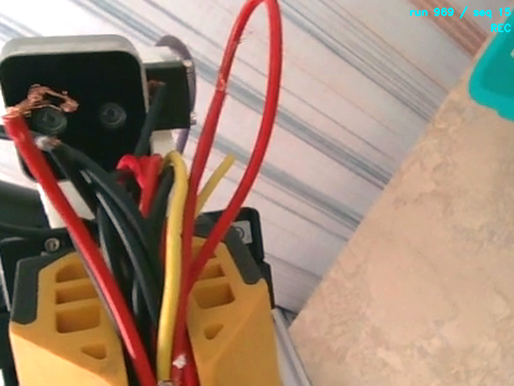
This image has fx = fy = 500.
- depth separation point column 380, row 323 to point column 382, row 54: 118 millimeters
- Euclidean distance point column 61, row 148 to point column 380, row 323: 492 millimeters
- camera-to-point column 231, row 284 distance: 138 millimeters
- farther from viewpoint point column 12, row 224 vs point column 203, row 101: point column 203, row 101
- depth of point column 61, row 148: 117 millimeters
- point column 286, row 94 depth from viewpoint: 657 millimeters
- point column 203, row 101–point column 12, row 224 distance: 423 millimeters
